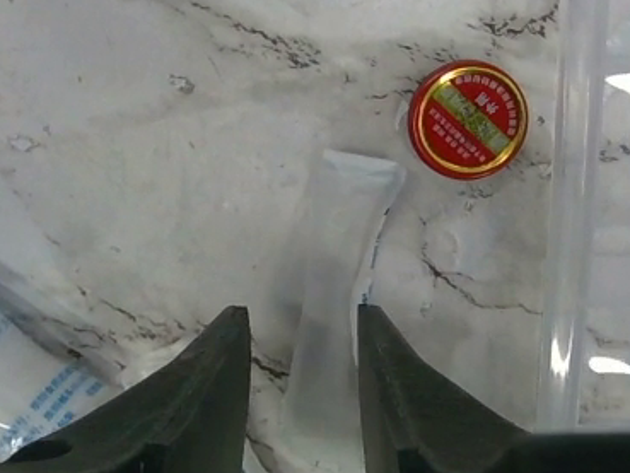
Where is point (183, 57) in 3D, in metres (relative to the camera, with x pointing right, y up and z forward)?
(-0.030, 0.041, 0.155)

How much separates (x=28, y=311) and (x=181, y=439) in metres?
0.12

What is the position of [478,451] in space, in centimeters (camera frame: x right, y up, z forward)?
(1.7, -2.3, 7.1)

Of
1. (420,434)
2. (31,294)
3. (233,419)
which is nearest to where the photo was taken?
(420,434)

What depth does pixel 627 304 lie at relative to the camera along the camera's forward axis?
15.9 cm

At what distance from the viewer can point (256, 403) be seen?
7.07 inches

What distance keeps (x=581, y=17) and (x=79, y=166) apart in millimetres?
121

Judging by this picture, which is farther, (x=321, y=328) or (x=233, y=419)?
(x=321, y=328)

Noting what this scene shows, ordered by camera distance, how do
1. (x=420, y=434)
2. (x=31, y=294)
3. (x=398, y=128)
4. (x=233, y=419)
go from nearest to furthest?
(x=420, y=434), (x=233, y=419), (x=398, y=128), (x=31, y=294)

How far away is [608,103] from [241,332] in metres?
0.09

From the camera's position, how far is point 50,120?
0.16 metres

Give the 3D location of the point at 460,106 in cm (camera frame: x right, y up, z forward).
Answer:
(3.1, 2.8, 14.4)

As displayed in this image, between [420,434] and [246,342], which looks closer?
[420,434]

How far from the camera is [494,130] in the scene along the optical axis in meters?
0.14

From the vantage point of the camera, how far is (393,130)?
0.15 m

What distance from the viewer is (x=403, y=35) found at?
0.484ft

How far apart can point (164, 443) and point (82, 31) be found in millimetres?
113

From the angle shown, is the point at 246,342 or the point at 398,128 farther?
the point at 398,128

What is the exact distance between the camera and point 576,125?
149 millimetres

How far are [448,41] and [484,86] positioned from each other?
0.01 metres

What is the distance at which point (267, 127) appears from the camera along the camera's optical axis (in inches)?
6.20

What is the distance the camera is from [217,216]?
165mm

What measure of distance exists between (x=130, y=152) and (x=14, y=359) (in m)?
0.06
